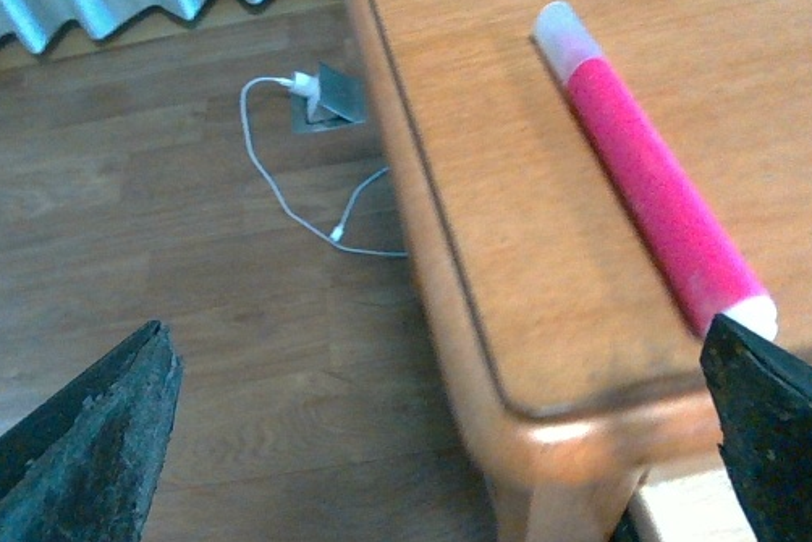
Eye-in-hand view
If you want to line up with the marker, is it a left or a right move? Answer: right
Please tell me the depth of the marker as seen from the camera. (Unit: cm) Just the number. Answer: 16.9
